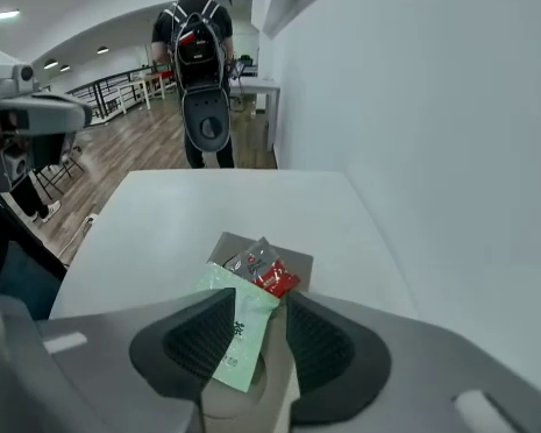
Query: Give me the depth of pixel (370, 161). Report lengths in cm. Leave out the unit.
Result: 36
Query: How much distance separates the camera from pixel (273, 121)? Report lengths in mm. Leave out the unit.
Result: 1881
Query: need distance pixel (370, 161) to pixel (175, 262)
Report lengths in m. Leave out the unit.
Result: 0.44
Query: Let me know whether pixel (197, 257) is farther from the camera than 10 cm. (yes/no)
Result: yes
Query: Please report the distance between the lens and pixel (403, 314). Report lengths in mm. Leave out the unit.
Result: 222
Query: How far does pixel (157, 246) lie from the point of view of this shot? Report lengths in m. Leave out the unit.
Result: 0.28
